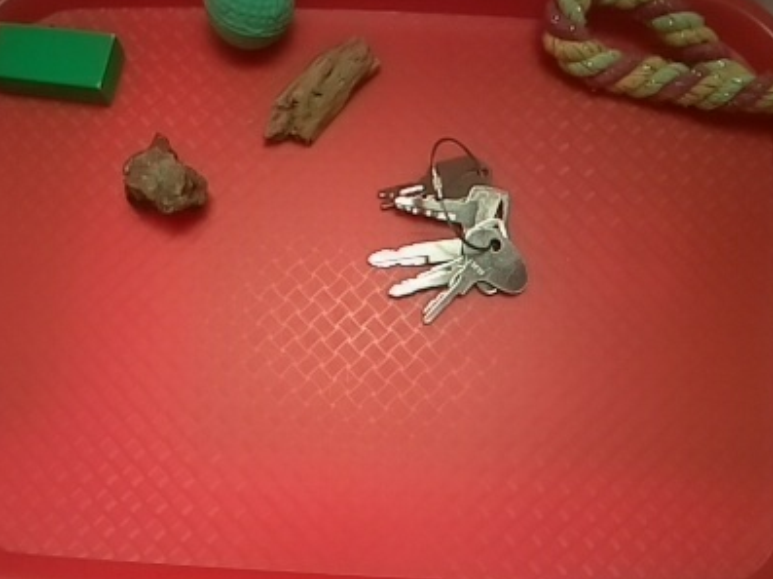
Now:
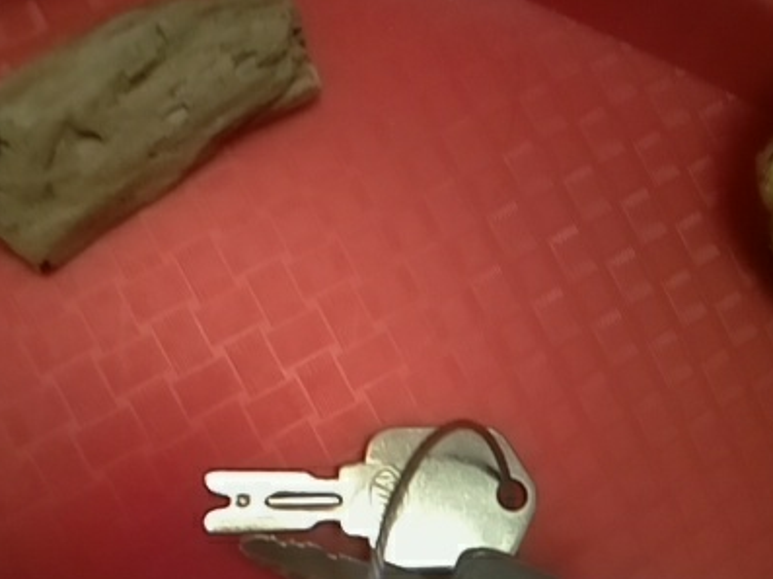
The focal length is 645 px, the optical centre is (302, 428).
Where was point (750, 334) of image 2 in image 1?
[565, 101]
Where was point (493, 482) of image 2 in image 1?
[475, 170]
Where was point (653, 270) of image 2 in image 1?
[517, 89]
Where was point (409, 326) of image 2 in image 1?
[432, 131]
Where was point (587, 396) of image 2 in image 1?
[504, 138]
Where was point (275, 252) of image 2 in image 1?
[380, 120]
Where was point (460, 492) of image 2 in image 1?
[464, 175]
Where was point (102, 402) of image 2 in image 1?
[337, 178]
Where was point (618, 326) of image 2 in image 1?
[509, 112]
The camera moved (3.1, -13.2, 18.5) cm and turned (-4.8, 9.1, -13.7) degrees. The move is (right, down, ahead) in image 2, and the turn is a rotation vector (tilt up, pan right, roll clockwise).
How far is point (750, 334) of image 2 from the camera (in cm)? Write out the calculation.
Same point in image 1: (565, 101)
Lens distortion: too large to triangulate
Depth: about 11.2 cm
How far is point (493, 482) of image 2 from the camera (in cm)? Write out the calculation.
Same point in image 1: (475, 170)
Lens distortion: small
Without the rotation = (475, 170) rotated by (4.8, -9.1, 13.7) degrees = (435, 153)
Parallax in y = 153 - 482 = -329 px
Pixels from centre = 153 - 428 = -275 px
Depth = (focal length * move down - pixels from centre * move ahead) / parallax = (645 * (-13.2) - (-275) * 18.5) / (-329) = (-8514 - (-5087.5)) / (-329) = -3426.5 / (-329) = 10.4 cm
